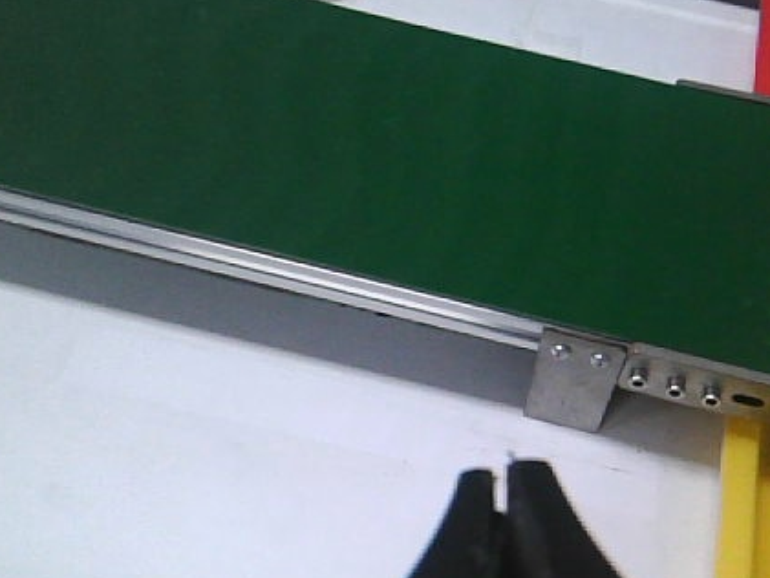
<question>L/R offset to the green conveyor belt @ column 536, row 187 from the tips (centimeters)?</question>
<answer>1.2 centimeters right.</answer>
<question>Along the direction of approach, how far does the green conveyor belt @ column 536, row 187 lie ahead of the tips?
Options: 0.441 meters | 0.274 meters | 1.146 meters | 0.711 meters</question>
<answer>0.274 meters</answer>
